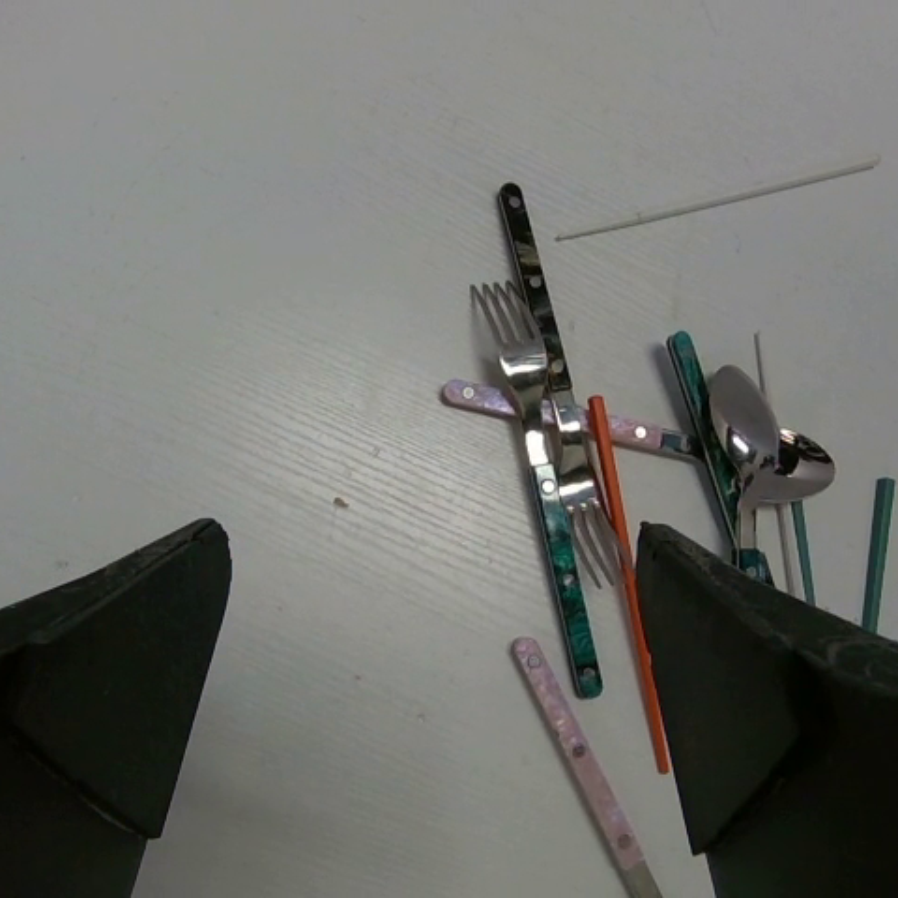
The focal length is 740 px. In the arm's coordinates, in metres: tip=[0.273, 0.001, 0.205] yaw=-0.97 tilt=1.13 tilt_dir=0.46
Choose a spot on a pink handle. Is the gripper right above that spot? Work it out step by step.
Pink handle: pixel (573, 749)
Spot straight below the gripper: (323, 583)
Offset right in the image: about 0.117 m
Offset up in the image: about -0.074 m
Image right, in the arm's axes = (cos(yaw), sin(yaw)) = (cos(-0.97), sin(-0.97)) = (0.565, -0.825)
Image up, in the arm's axes = (-sin(yaw), cos(yaw)) = (0.825, 0.565)
Move = offset right * image right + offset up * image up = 0.117 * (0.565, -0.825) + (-0.074) * (0.825, 0.565) = (0.005, -0.138) m
New position = tip + move = (0.273, 0.001) + (0.005, -0.138) = (0.278, -0.137) m
Distance to move = sqrt(0.005^2 + (-0.138)^2) = 0.138 m
Lined up (within 0.02 m)? 0.138 >= 0.02, so no
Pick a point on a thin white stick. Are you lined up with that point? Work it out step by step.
Thin white stick: pixel (713, 201)
Spot straight below the gripper: (323, 583)
Offset right in the image: about 0.211 m
Offset up in the image: about 0.221 m
Image right, in the arm's axes = (cos(yaw), sin(yaw)) = (cos(-0.97), sin(-0.97)) = (0.565, -0.825)
Image up, in the arm's axes = (-sin(yaw), cos(yaw)) = (0.825, 0.565)
Move = offset right * image right + offset up * image up = 0.211 * (0.565, -0.825) + 0.221 * (0.825, 0.565) = (0.302, -0.049) m
New position = tip + move = (0.273, 0.001) + (0.302, -0.049) = (0.575, -0.048) m
Distance to move = sqrt(0.302^2 + (-0.049)^2) = 0.306 m
Lined up (within 0.02 m)? 0.306 >= 0.02, so no
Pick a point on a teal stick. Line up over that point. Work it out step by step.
Teal stick: pixel (878, 543)
Spot straight below the gripper: (323, 583)
Offset right in the image: about 0.305 m
Offset up in the image: about 0.027 m
Image right, in the arm's axes = (cos(yaw), sin(yaw)) = (cos(-0.97), sin(-0.97)) = (0.565, -0.825)
Image up, in the arm's axes = (-sin(yaw), cos(yaw)) = (0.825, 0.565)
Move = offset right * image right + offset up * image up = 0.305 * (0.565, -0.825) + 0.027 * (0.825, 0.565) = (0.195, -0.236) m
New position = tip + move = (0.273, 0.001) + (0.195, -0.236) = (0.468, -0.235) m
Distance to move = sqrt(0.195^2 + (-0.236)^2) = 0.306 m
Already lined up (within 0.02 m)? 0.306 >= 0.02, so no
